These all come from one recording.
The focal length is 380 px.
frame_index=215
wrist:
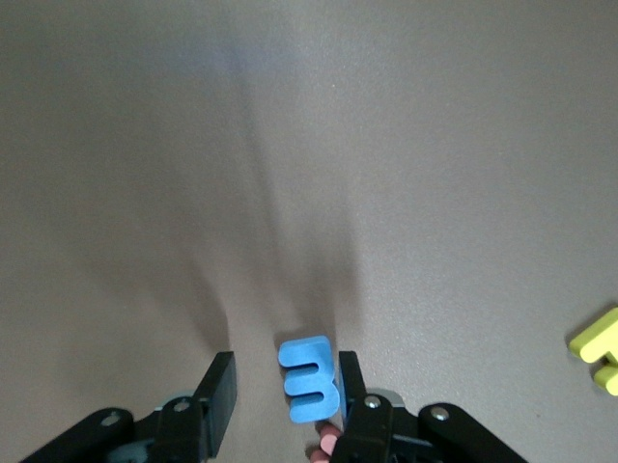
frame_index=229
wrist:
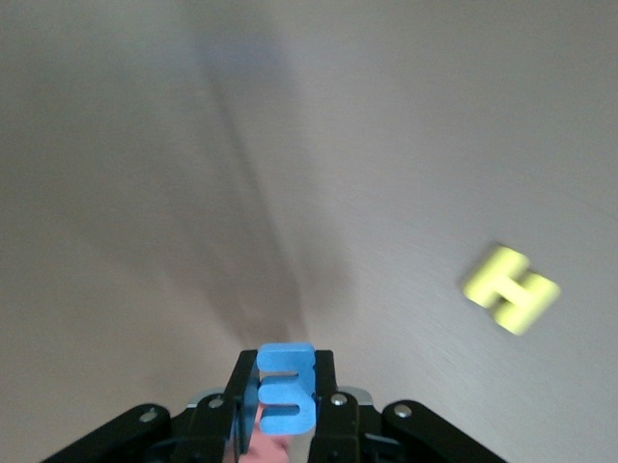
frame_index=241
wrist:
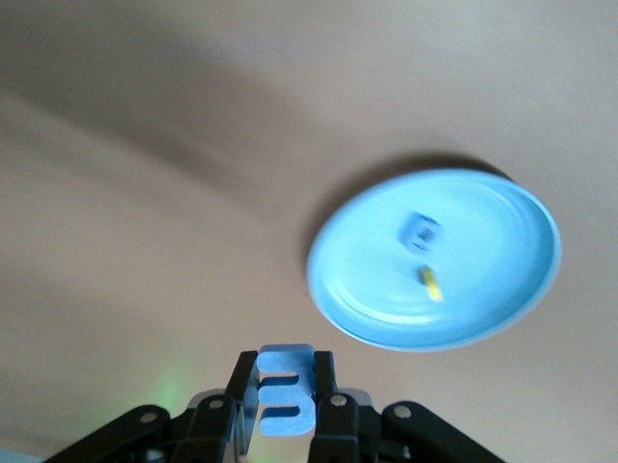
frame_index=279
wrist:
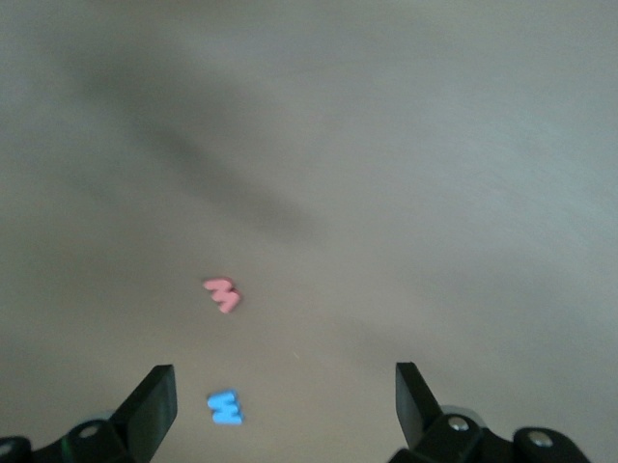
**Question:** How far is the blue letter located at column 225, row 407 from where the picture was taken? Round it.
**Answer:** 40 cm

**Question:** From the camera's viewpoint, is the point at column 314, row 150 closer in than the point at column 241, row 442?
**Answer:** yes

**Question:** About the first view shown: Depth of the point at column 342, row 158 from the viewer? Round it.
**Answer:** 17 cm

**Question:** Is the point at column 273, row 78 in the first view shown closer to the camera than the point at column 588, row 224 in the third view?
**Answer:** yes

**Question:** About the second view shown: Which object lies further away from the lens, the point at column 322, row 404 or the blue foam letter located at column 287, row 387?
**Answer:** the blue foam letter located at column 287, row 387

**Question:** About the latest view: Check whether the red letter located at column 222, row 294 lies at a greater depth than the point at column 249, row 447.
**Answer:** no

